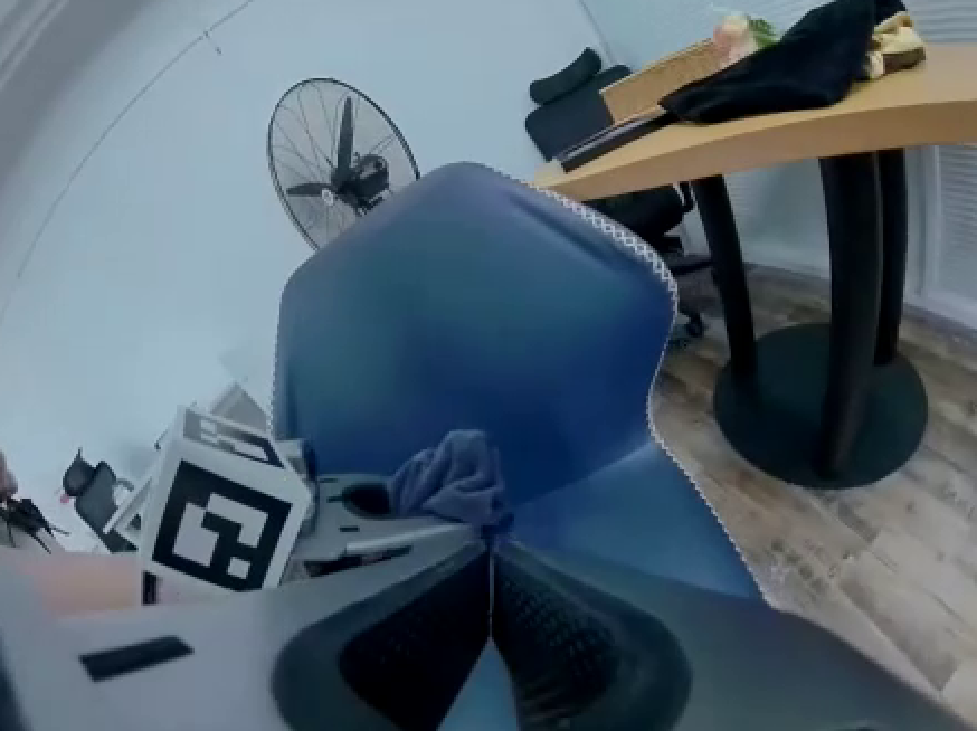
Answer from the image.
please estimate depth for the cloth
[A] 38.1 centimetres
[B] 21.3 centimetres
B
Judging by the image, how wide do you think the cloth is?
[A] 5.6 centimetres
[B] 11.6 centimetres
A
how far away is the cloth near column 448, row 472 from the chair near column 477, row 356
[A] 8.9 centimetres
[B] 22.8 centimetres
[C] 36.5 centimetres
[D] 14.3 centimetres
D
